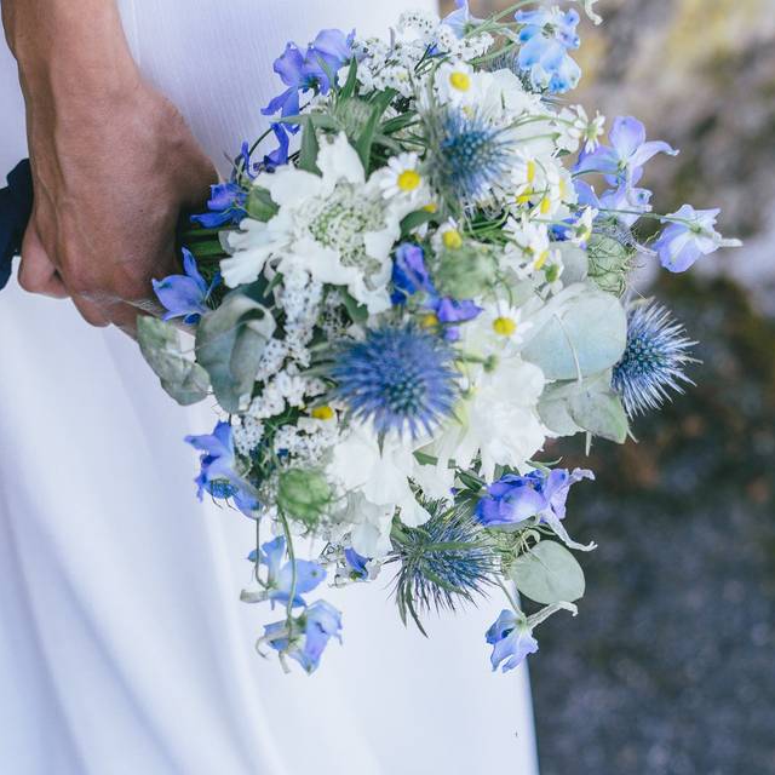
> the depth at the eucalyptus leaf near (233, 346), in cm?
Approximately 61.5 centimeters.
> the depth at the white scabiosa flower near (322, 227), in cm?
Approximately 61.4 centimeters.
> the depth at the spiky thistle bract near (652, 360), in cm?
Approximately 68.0 centimeters.
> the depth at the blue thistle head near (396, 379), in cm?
Approximately 59.3 centimeters.
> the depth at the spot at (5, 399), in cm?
Approximately 89.5 centimeters.
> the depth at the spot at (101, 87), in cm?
Approximately 71.5 centimeters.
